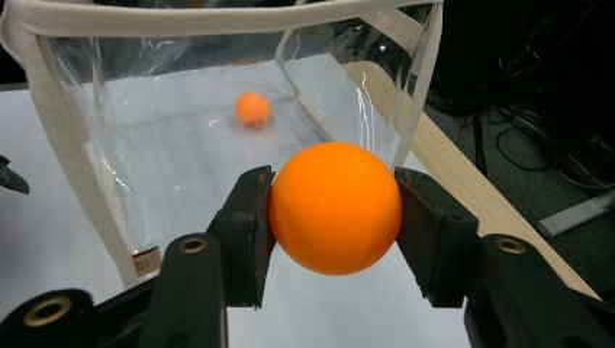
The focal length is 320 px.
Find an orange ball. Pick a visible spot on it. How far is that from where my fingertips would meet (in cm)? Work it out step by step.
Where the fingertips would meet: pixel (331, 197), depth ≈ 11.2 cm
Orange ball: pixel (253, 108), depth ≈ 36.5 cm
Ahead = object depth − fingertip depth = 36.5 − 11.2 = 25.3 cm
Right of the fingertips ≈ -7.1 cm
Down from the fingertips ≈ -8.5 cm
Straight-line distance = √(ahead² + right² + down²) = √(25.3² + (-7.1)² + (-8.5)²) = 27.6 cm
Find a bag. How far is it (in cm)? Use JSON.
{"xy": [141, 67], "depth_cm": 38.8}
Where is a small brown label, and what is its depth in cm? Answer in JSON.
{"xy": [148, 260], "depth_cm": 22.1}
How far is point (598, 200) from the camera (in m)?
1.29
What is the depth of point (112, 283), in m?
0.25
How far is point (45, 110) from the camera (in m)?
0.12
